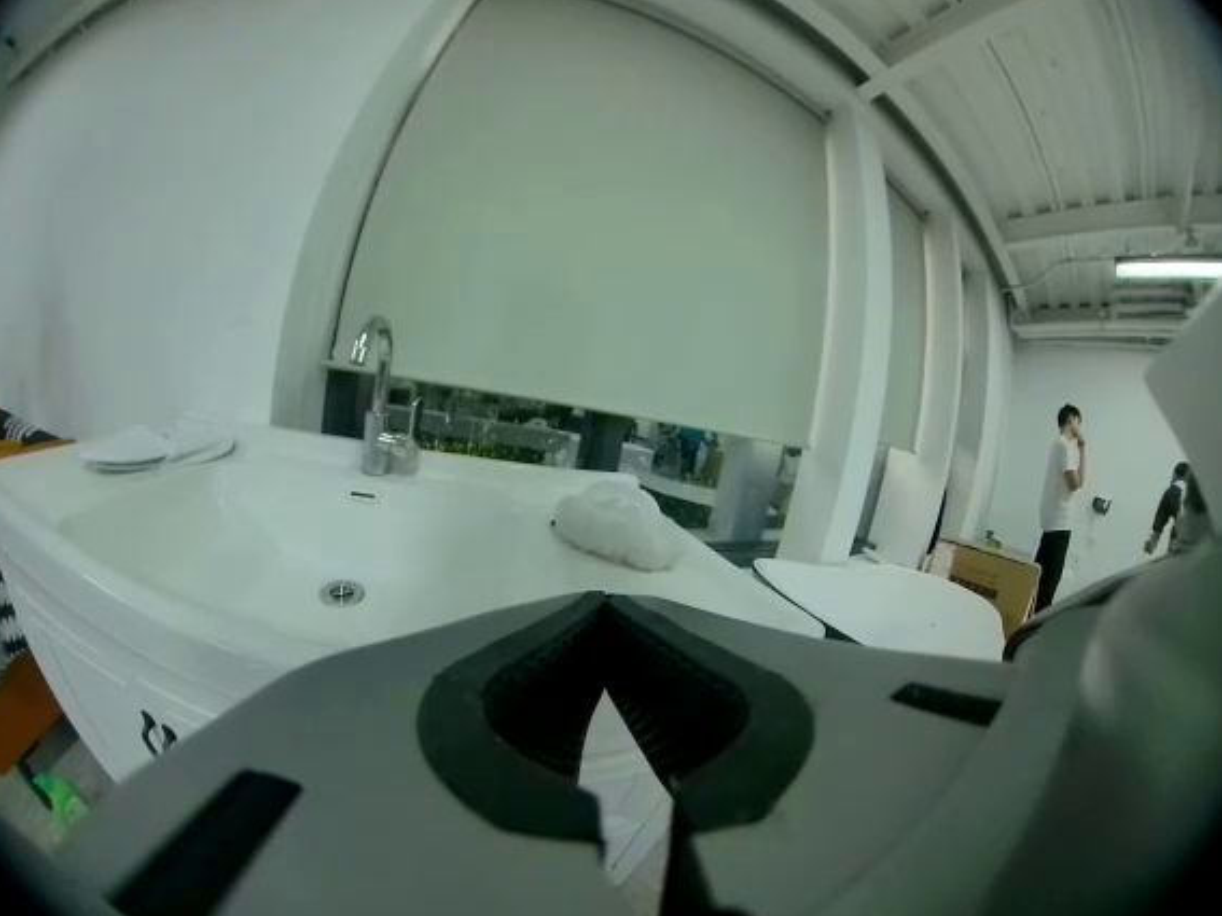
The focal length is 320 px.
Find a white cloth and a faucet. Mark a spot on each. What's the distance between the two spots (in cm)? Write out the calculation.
White cloth: pixel (611, 520), depth ≈ 40.3 cm
Faucet: pixel (376, 406), depth ≈ 47.4 cm
Offset in the image plane ≈ 41.7 cm
Depth offset = 47.4 - 40.3 = 7.1 cm
Distance = sqrt(offset in the image plane^2 + depth offset^2) = sqrt(41.7^2 + 7.1^2) = 42.3 cm
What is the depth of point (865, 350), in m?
0.988
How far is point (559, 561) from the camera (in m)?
0.385
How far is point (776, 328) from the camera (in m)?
1.022
